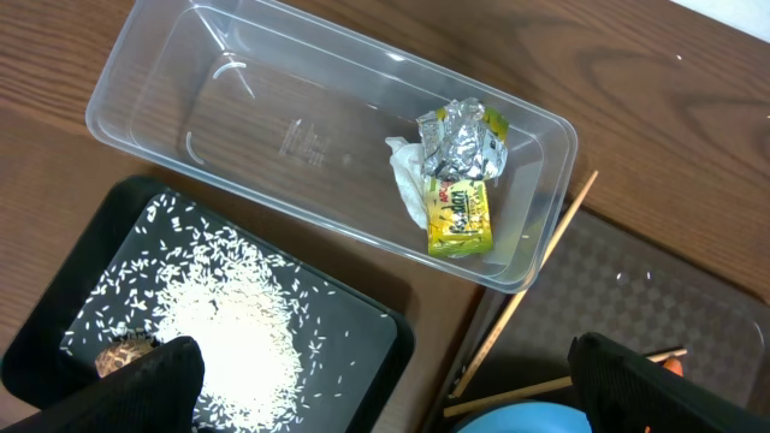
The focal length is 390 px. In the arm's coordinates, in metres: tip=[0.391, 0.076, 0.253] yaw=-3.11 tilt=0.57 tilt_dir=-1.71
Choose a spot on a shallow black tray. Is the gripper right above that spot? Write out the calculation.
Shallow black tray: pixel (43, 374)
Spot straight below the gripper: (354, 286)
Offset right in the image ≈ -0.249 m
Offset up in the image ≈ -0.072 m
Image right, in the arm's axes = (cos(yaw), sin(yaw)) = (cos(-3.11), sin(-3.11)) = (-1.000, -0.032)
Image up, in the arm's axes = (-sin(yaw), cos(yaw)) = (0.032, -1.000)
Move = offset right × image right + offset up × image up = -0.249 × (-1.000, -0.032) + (-0.072) × (0.032, -1.000) = (0.247, 0.080) m
Goal = tip + move = (0.391, 0.076) + (0.247, 0.080) = (0.638, 0.156) m
Length of the move = √(0.247² + 0.080²) = 0.260 m
Lined up (within 0.02 m)? 0.260 ≥ 0.02, so no
